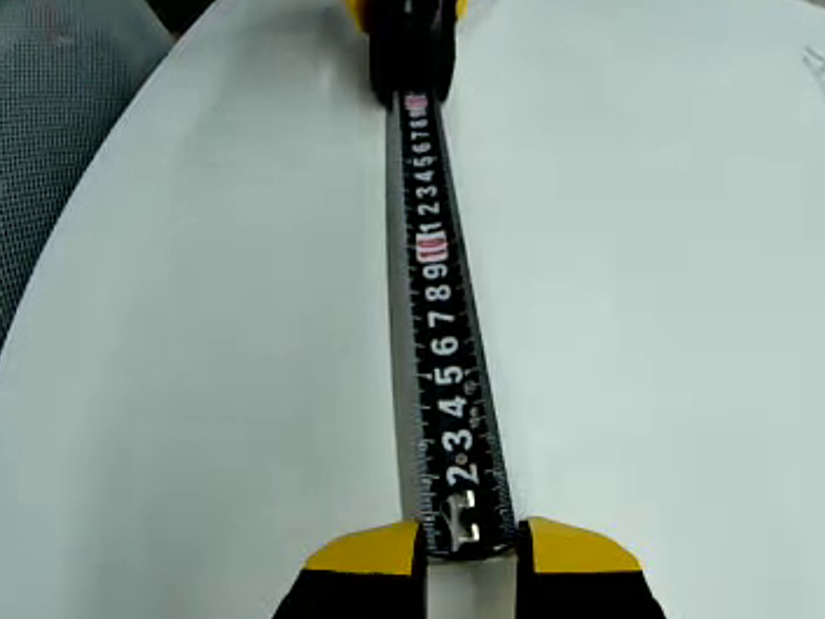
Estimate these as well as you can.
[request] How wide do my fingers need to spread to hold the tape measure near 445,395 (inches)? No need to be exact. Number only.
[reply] 1
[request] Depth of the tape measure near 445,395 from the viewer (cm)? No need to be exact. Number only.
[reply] 14
